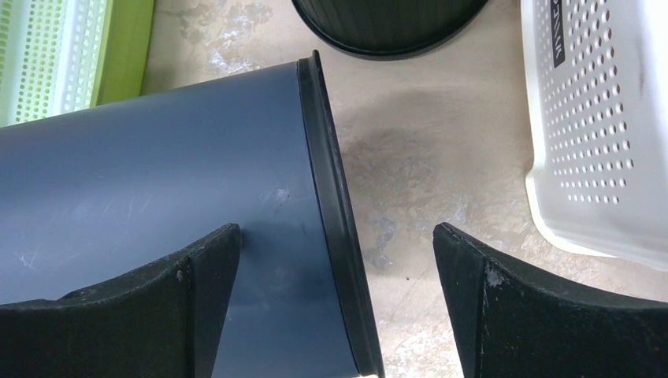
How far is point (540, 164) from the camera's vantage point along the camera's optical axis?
0.304 meters

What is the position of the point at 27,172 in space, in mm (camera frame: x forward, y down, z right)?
(152, -9, -142)

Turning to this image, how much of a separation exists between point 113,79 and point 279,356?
0.379m

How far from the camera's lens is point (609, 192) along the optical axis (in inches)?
8.16

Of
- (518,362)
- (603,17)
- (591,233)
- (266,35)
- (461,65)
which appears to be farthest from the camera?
(266,35)

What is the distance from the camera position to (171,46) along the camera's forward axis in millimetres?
433

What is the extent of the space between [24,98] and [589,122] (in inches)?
26.66

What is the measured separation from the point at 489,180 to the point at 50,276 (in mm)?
347

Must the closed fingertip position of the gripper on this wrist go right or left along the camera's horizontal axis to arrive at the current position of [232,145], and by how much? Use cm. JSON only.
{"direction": "left", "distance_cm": 4.4}

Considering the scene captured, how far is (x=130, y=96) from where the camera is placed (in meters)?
0.415

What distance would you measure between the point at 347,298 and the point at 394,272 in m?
0.237

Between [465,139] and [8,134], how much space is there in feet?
1.147

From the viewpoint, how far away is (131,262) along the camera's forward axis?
14.4 cm

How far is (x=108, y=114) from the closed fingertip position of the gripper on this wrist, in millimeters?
124

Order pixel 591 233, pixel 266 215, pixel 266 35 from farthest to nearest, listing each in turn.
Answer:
pixel 266 35 → pixel 591 233 → pixel 266 215

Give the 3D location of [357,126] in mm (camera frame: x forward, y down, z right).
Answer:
(378, -75, 19)

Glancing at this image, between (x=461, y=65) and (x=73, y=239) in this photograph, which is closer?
(x=73, y=239)

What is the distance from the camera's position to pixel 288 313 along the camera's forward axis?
0.482ft

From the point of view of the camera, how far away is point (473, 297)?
105 millimetres

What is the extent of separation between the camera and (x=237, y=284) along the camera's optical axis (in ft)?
0.475

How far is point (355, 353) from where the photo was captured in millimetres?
153

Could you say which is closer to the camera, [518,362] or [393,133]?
[518,362]

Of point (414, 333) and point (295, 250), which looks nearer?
point (295, 250)

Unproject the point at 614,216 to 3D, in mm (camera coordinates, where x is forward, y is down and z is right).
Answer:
(207, 14, 169)

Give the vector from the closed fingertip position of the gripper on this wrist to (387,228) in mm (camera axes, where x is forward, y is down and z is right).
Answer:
(222, 22, 53)

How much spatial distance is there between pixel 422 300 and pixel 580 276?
0.509ft

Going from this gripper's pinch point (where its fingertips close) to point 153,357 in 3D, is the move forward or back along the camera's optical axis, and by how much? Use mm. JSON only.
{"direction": "back", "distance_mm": 70}
